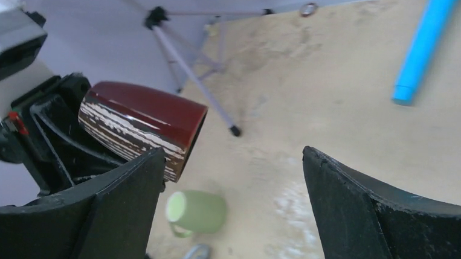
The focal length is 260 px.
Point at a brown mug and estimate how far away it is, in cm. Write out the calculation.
Location: (138, 118)
Endpoints: (83, 99), (193, 146)
Span in pixels = sqrt((193 - 83)**2 + (146 - 99)**2) = 120 px
Physical span ~ 8.7 cm
Distance from the camera = focal length * physical span / span in pixels = 260 * 8.7 / 120 = 18.9 cm
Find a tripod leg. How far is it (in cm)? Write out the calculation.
Location: (157, 31)
Endpoints: (154, 26), (238, 135)
Span in pixels = sqrt((238 - 154)**2 + (135 - 26)**2) = 138 px
Physical span ~ 30.7 cm
Distance from the camera = focal length * physical span / span in pixels = 260 * 30.7 / 138 = 57.8 cm
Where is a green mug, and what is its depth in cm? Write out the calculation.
Location: (196, 209)
Endpoints: (166, 216), (226, 207)
Span in pixels = sqrt((226 - 166)**2 + (216 - 207)**2) = 61 px
Physical span ~ 12.3 cm
Distance from the camera = focal length * physical span / span in pixels = 260 * 12.3 / 61 = 52.4 cm
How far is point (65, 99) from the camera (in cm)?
21.8
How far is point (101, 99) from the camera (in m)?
0.189
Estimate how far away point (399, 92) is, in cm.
38.7
